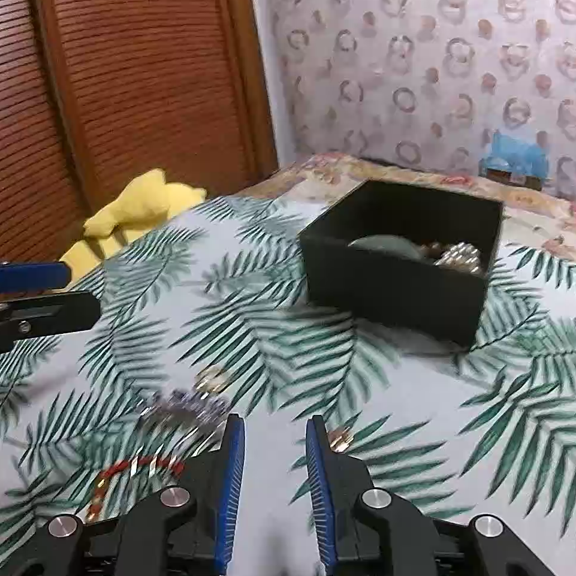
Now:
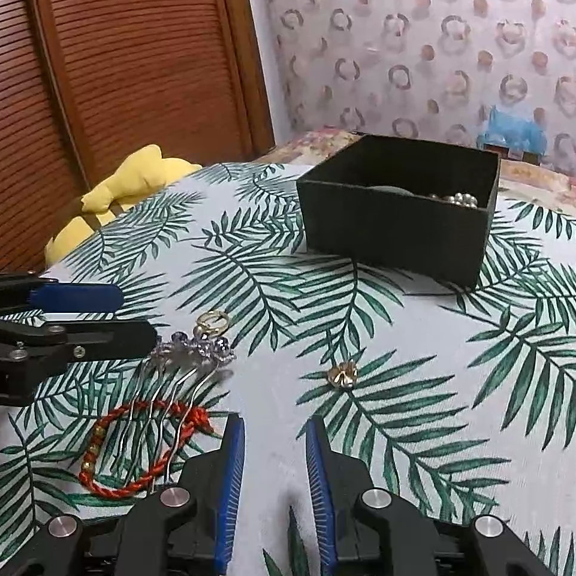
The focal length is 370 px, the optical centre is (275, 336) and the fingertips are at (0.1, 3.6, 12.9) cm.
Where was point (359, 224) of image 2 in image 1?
[360, 282]
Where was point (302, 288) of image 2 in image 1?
[301, 345]
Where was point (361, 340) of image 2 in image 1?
[356, 404]
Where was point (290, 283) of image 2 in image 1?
[289, 338]
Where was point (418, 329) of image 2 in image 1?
[413, 393]
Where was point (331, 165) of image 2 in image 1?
[334, 216]
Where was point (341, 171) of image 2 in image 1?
[344, 221]
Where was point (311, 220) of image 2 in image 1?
[312, 275]
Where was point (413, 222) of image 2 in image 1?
[413, 283]
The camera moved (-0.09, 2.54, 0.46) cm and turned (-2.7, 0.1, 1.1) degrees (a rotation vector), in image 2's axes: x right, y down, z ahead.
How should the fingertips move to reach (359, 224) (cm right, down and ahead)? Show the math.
Same point in image 1: (360, 282)
Lens distortion: too large to triangulate
Depth by eye ≈ 23.1 cm
Right of the camera ≈ 5.5 cm
Down from the camera ≈ -7.4 cm
From the fingertips = (right, down, depth) − fingertips = (5.5, -7.4, 23.1) − (0.1, 3.6, 12.9) = (5.4, -11.0, 10.2) cm
Between the fingers? no
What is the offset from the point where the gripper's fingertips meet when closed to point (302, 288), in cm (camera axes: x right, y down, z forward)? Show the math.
Same point in image 1: (301, 345)
Lens distortion: small
With the camera's turn undone = (301, 345) rotated by (2.7, -0.1, -1.1) degrees = (300, 327)
Parallax in y = 327 − 288 = 39 px
Pixels from centre = 327 − 336 = -9 px
Depth = (focal length × move down − pixels from centre × move ahead) / parallax = (370 × 2.54 − (-9) × 0.46) / 39 = (939.8 − (-4.14)) / 39 = 943.94 / 39 = 24.2 cm
Right of the camera = (x − centre x) × depth / focal length = (302 − 275) × 24.2 / 370 = 1.8 cm
Down from the camera = (y − centre y) × depth / focal length = (288 − 336) × 24.2 / 370 = -3.1 cm
From the fingertips = (right, down, depth) − fingertips = (1.8, -3.1, 24.2) − (0.1, 3.6, 12.9) = (1.7, -6.7, 11.3) cm
Between the fingers? no
